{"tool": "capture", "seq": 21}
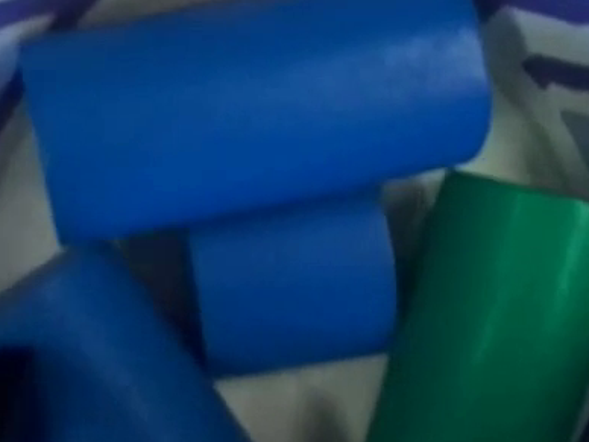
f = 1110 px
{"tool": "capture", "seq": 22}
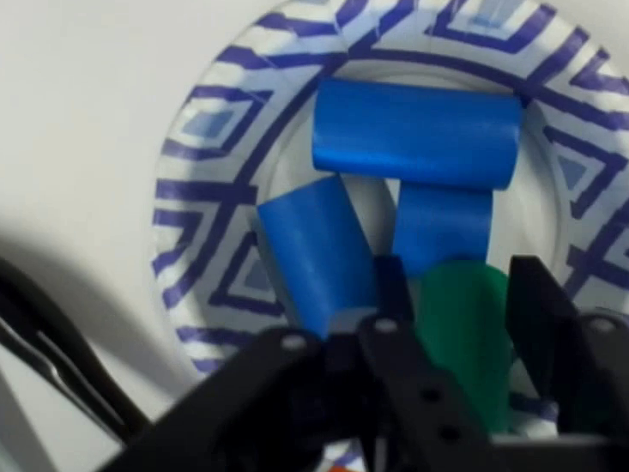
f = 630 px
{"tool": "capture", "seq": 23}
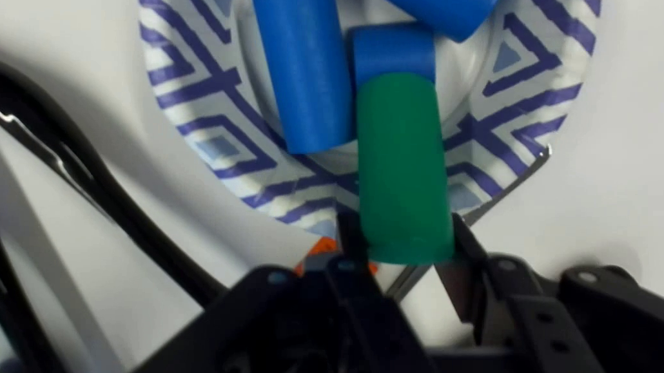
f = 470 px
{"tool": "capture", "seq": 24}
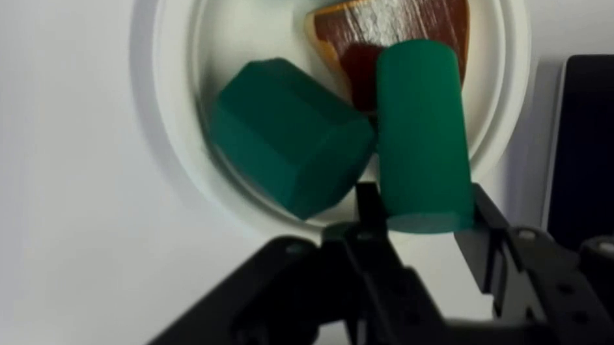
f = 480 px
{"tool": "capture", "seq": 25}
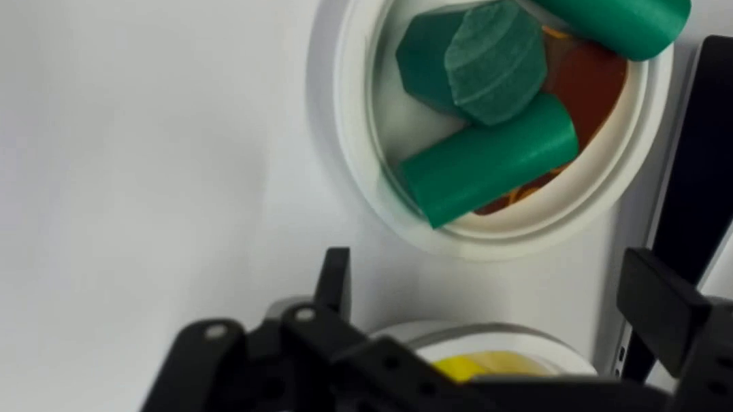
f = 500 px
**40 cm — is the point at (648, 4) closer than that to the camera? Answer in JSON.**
{"value": true}

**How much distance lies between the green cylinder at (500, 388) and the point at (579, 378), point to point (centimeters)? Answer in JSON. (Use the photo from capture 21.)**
{"value_cm": 1.2}

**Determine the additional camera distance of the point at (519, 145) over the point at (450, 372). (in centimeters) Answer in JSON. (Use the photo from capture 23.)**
{"value_cm": 7.9}

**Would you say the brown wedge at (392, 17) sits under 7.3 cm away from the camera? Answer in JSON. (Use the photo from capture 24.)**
{"value": false}

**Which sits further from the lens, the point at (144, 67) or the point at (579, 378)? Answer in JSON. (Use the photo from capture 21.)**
{"value": "point at (579, 378)"}

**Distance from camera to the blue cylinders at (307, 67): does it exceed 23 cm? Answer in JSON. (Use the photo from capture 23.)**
{"value": false}

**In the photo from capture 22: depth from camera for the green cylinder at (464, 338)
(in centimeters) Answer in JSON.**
{"value_cm": 17.1}

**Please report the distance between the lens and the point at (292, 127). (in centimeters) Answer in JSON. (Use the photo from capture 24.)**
{"value_cm": 14.6}

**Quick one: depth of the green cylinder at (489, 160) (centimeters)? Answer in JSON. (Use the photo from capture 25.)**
{"value_cm": 18.2}

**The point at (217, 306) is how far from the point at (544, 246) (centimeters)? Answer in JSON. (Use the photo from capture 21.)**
{"value_cm": 4.7}

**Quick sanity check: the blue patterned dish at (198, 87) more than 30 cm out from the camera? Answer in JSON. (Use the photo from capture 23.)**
{"value": false}

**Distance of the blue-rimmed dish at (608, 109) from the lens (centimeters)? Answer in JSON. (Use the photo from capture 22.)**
{"value_cm": 17.0}

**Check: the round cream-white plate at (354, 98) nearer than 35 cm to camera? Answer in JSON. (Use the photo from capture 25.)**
{"value": true}

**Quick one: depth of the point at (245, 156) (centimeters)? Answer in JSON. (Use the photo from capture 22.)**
{"value_cm": 20.0}

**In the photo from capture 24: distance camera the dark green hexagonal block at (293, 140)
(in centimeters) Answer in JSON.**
{"value_cm": 14.4}

